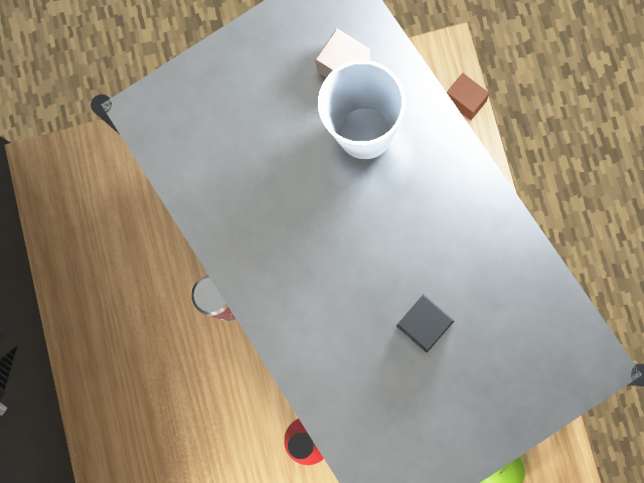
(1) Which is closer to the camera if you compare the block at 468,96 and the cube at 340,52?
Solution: cube
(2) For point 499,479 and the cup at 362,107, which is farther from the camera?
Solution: point 499,479
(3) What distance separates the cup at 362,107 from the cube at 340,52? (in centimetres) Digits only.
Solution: 5.5
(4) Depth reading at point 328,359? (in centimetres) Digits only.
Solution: 86.9
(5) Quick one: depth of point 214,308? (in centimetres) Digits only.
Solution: 123.8
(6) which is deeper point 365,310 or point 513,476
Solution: point 513,476
